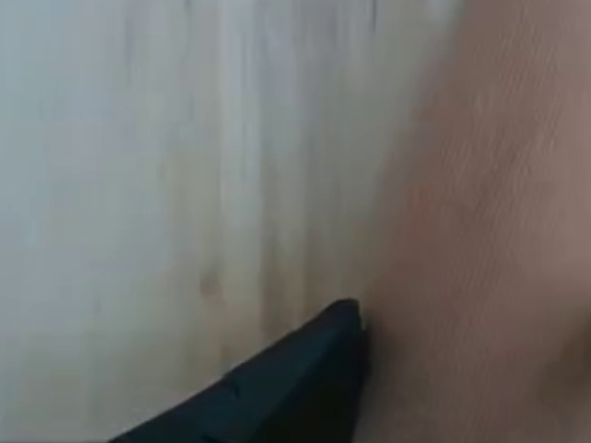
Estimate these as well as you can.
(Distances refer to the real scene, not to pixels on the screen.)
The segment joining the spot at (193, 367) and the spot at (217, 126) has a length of 4.6cm.
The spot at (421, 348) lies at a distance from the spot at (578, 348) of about 3.4cm.
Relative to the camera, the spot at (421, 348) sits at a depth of 11.8cm.
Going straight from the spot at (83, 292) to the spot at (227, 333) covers 2.6cm.
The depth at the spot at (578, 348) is 11.8cm.
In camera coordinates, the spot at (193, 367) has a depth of 11.8cm.
